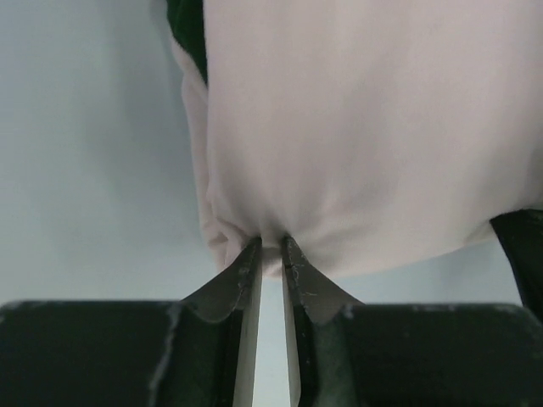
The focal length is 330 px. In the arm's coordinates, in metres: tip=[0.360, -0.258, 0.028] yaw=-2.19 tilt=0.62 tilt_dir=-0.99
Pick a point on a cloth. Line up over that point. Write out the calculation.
Cloth: pixel (368, 129)
Where the gripper would land: (270, 243)
Error right in the image ~ 0.047 m
Error up in the image ~ 0.052 m
Image right, in the arm's axes = (cos(yaw), sin(yaw)) = (cos(-2.19), sin(-2.19)) = (-0.580, -0.814)
Image up, in the arm's axes = (-sin(yaw), cos(yaw)) = (0.814, -0.580)
Move = error right * image right + error up * image up = 0.047 * (-0.580, -0.814) + 0.052 * (0.814, -0.580) = (0.015, -0.068) m
Goal = tip + move = (0.360, -0.258) + (0.015, -0.068) = (0.375, -0.326) m
Length of the move = sqrt(0.015**2 + (-0.068)**2) = 0.070 m
Already lined up (within 0.02 m)? 0.070 >= 0.02, so no
